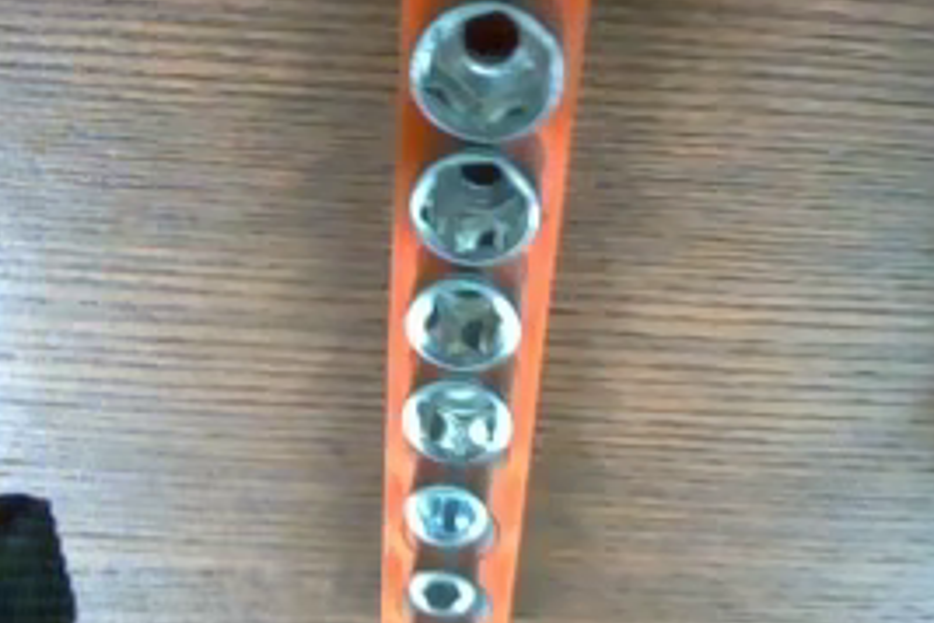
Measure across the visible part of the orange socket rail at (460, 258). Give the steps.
True size ≈ 1.6 cm
Edge pixels: (395, 254), (552, 265)
Apparent size = √((552 − 395)² + (265 − 254)²) = 157 px
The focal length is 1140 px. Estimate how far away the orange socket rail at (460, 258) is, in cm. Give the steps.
Distance from the camera = focal length × true size ÷ apparent size = 1140 × 1.6 ÷ 157 = 11.6 cm
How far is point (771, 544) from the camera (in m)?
0.156
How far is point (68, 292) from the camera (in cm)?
13.6
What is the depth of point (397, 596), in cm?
14.3
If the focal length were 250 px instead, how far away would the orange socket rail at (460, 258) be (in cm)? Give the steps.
Distance from the camera = focal length × true size ÷ apparent size = 250 × 1.6 ÷ 157 = 2.5 cm
